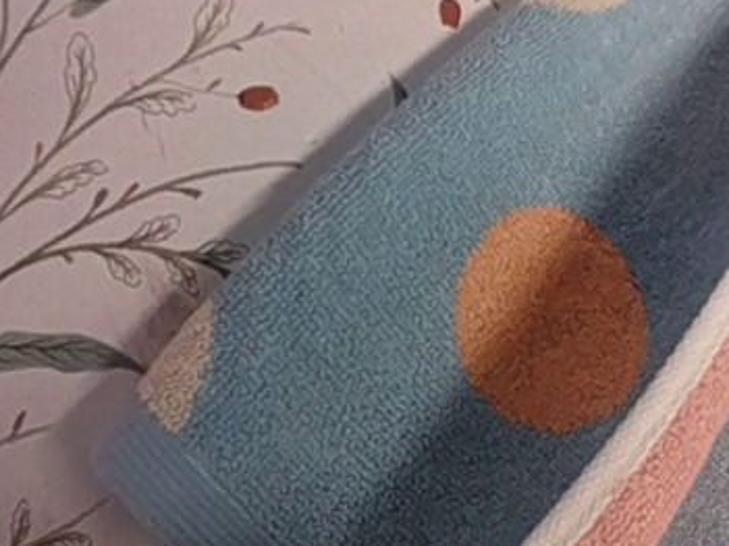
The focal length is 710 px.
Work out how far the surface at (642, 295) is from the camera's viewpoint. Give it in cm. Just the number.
14.9
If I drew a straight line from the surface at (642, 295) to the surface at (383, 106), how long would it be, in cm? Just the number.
7.1
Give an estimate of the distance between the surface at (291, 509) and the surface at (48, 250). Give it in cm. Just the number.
6.7
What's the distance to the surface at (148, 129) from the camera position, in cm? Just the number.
13.4
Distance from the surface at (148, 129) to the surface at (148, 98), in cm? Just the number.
0.7
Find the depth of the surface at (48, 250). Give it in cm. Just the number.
12.7
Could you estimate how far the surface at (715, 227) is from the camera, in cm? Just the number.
15.6
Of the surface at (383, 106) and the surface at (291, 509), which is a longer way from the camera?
surface at (383, 106)
